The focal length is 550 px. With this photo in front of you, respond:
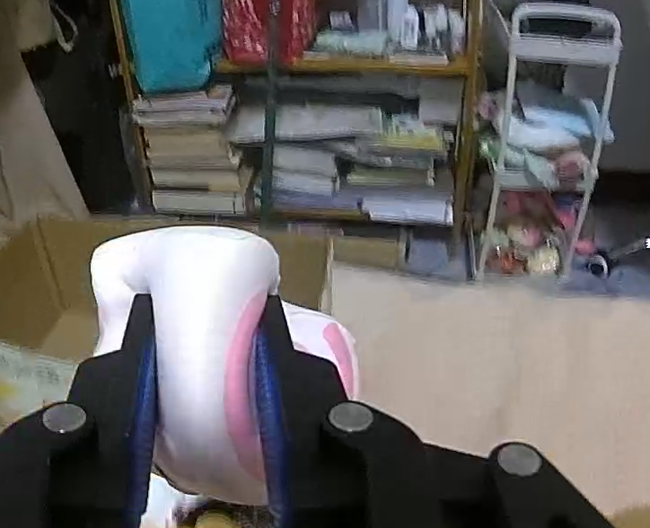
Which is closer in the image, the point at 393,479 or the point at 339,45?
the point at 393,479

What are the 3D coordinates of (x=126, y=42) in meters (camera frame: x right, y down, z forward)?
(-0.372, -0.420, 0.945)

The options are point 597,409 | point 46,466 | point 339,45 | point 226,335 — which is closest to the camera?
point 46,466

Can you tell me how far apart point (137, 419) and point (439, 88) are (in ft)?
3.497

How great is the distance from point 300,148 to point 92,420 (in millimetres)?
1061

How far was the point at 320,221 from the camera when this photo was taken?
1.211 metres

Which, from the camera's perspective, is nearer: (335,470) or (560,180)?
(335,470)

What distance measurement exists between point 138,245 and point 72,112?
1143mm

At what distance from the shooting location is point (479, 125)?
1.003 metres

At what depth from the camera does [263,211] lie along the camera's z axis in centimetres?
106.5

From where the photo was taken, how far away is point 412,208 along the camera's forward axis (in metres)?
1.144

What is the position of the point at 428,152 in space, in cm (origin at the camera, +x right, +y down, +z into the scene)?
(21.2, -21.6, 108.4)

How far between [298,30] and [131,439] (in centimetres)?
97.2

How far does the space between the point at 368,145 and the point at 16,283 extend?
0.812 meters

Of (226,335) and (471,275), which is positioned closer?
(226,335)

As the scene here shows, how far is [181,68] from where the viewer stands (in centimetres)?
95.6

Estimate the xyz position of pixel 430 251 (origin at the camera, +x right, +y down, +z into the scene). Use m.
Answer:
(0.233, -0.022, 1.211)

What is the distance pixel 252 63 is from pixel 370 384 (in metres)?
0.732

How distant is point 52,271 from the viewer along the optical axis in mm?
430

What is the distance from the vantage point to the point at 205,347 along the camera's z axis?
3.98 inches

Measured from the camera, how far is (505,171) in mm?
905

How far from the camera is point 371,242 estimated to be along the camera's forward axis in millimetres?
1190

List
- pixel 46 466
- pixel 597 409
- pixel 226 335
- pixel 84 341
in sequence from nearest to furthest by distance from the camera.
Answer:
pixel 46 466 < pixel 226 335 < pixel 597 409 < pixel 84 341
